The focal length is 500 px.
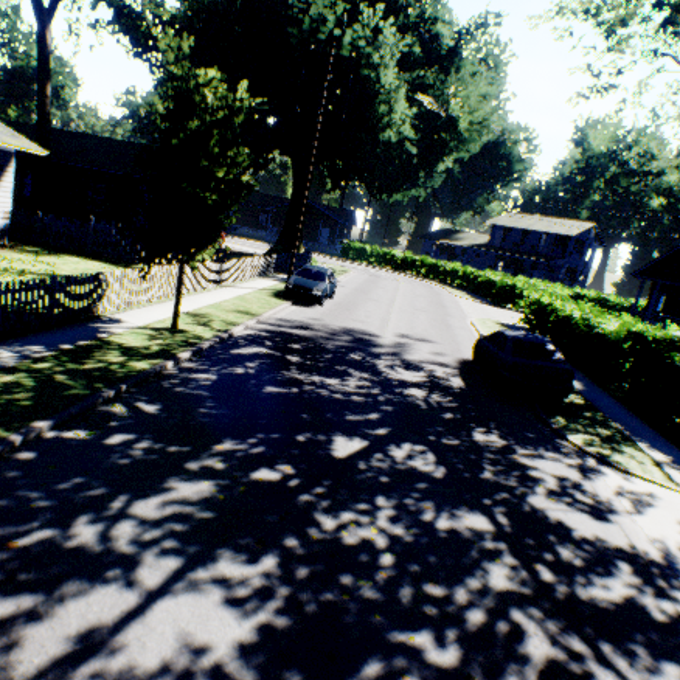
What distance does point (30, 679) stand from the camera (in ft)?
12.3

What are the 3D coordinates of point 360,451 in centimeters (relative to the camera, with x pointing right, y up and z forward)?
(35, -196, 900)

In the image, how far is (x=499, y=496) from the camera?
850cm

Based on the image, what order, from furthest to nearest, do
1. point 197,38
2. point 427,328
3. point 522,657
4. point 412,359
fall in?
point 197,38 → point 427,328 → point 412,359 → point 522,657

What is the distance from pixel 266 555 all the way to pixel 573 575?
13.2 feet

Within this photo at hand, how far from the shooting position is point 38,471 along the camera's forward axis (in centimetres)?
627

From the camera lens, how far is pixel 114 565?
5045 mm

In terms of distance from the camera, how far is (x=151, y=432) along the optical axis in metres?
7.95

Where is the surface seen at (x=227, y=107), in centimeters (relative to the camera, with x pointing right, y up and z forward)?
(-284, 584, 1205)

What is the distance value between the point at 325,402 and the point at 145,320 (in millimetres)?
6473

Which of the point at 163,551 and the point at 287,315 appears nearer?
the point at 163,551

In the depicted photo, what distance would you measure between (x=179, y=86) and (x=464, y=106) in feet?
98.8

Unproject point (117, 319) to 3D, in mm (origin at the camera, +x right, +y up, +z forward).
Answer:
(-6322, 608, 13609)

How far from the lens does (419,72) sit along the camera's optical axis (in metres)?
41.0

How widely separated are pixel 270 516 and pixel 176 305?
8717 mm

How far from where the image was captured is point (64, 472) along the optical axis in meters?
6.37

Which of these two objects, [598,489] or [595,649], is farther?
[598,489]

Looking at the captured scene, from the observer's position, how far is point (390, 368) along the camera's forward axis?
49.2ft

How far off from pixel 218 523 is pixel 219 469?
1297 mm

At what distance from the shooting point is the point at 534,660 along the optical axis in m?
5.22

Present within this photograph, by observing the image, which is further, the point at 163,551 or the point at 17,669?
the point at 163,551

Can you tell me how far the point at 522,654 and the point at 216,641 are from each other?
3.04 metres

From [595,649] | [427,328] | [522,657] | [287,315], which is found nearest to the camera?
[522,657]
